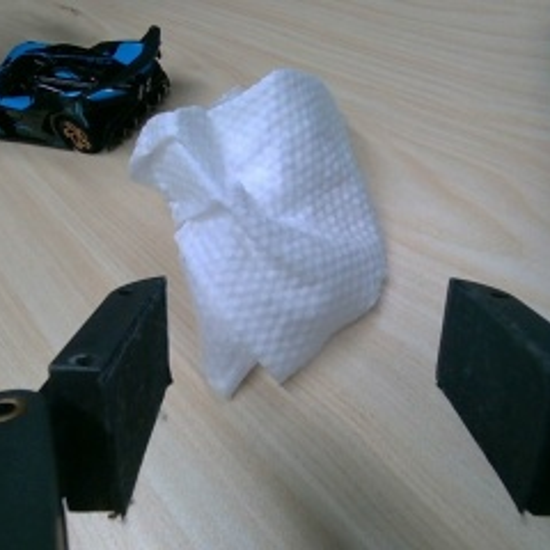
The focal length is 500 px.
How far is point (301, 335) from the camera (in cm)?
14.7
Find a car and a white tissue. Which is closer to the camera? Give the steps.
Car: pixel (69, 97), depth ≈ 24.0 cm
White tissue: pixel (248, 159), depth ≈ 16.3 cm
Compare the depths: 16.3 < 24.0
Closer: white tissue
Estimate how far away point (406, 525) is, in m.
0.118
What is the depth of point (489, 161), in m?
0.189
